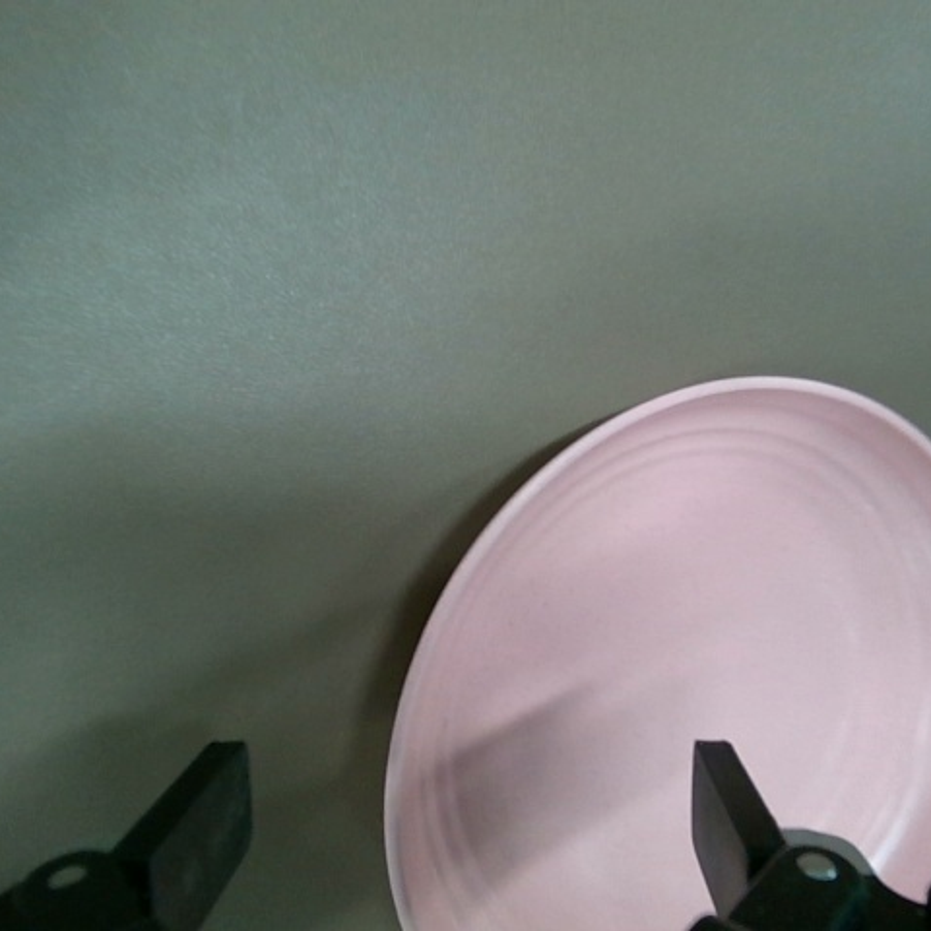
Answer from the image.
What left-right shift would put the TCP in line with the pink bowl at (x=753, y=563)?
right by 8 cm
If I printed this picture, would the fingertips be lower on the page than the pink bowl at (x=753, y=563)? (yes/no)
yes
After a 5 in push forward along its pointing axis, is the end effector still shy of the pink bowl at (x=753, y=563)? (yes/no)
no
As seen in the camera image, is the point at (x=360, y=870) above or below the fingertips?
below
